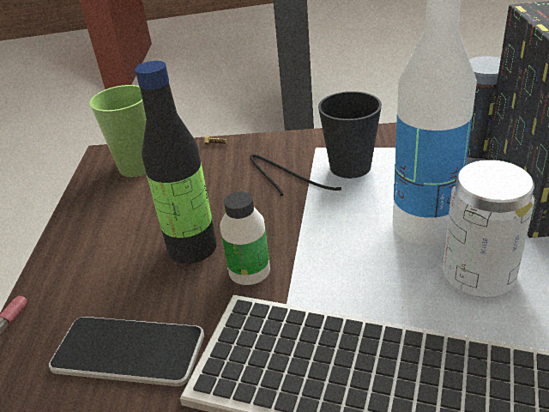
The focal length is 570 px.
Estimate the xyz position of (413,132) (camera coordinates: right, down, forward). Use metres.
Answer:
(0.142, -0.074, 0.575)

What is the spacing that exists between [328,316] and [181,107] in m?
2.333

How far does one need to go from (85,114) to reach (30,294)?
2.311 meters

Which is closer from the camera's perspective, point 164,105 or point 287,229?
point 164,105

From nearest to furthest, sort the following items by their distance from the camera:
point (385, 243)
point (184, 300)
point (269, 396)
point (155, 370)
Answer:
point (269, 396) → point (155, 370) → point (184, 300) → point (385, 243)

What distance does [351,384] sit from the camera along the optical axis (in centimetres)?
49.1

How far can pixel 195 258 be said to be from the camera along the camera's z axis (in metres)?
0.659

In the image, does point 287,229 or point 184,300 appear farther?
point 287,229

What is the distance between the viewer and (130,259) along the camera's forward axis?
67.8 centimetres

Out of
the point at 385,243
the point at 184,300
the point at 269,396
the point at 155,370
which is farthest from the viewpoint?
the point at 385,243

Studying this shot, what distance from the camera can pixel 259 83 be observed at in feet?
9.512

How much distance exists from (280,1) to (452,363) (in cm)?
161.7

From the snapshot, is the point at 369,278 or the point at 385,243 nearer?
the point at 369,278

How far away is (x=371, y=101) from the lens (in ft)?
2.486

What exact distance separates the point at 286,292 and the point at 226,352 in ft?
0.355

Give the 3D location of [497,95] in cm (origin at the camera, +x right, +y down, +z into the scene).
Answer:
(27.8, -13.7, 70.4)

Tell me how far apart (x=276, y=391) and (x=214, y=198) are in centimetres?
33.0

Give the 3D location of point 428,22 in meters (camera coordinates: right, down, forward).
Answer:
(0.144, -0.171, 0.530)

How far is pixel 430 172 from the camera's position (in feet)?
1.943

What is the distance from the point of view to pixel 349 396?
482mm

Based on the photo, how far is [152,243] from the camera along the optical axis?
699mm

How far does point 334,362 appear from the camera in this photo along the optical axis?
511 millimetres

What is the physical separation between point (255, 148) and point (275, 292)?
31.0 cm
